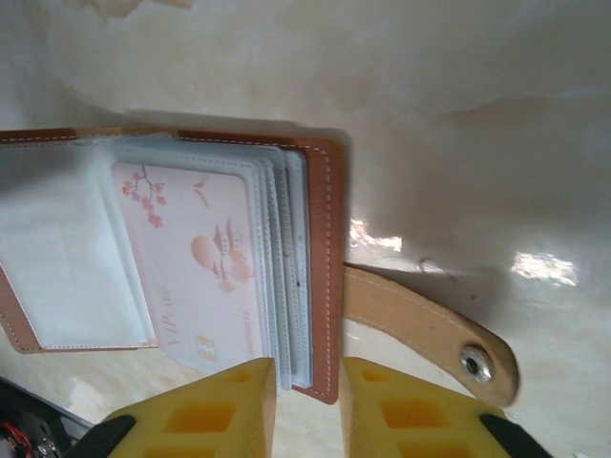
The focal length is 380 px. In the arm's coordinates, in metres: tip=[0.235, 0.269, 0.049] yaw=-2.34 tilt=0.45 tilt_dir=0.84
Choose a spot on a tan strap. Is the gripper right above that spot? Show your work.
Tan strap: pixel (437, 333)
Where the gripper would land: (357, 292)
Offset right in the image ≈ 0.028 m
Offset up in the image ≈ -0.004 m
Image right, in the arm's axes = (cos(yaw), sin(yaw)) = (cos(-2.34), sin(-2.34)) = (-0.696, -0.718)
Image up, in the arm's axes = (-sin(yaw), cos(yaw)) = (0.718, -0.696)
Move = offset right × image right + offset up × image up = 0.028 × (-0.696, -0.718) + (-0.004) × (0.718, -0.696) = (-0.022, -0.017) m
Goal = tip + move = (0.235, 0.269) + (-0.022, -0.017) = (0.213, 0.252) m
Distance to move = √((-0.022)² + (-0.017)²) = 0.028 m
Lined up (within 0.02 m)? 0.028 ≥ 0.02, so no
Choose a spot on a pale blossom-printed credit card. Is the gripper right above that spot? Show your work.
Pale blossom-printed credit card: pixel (187, 221)
Where the gripper would land: (357, 292)
Offset right in the image ≈ -0.056 m
Offset up in the image ≈ 0.021 m
Image right, in the arm's axes = (cos(yaw), sin(yaw)) = (cos(-2.34), sin(-2.34)) = (-0.696, -0.718)
Image up, in the arm's axes = (-sin(yaw), cos(yaw)) = (0.718, -0.696)
Move = offset right × image right + offset up × image up = -0.056 × (-0.696, -0.718) + 0.021 × (0.718, -0.696) = (0.054, 0.026) m
Goal = tip + move = (0.235, 0.269) + (0.054, 0.026) = (0.289, 0.295) m
Distance to move = √(0.054² + 0.026²) = 0.060 m
Lined up (within 0.02 m)? 0.060 ≥ 0.02, so no
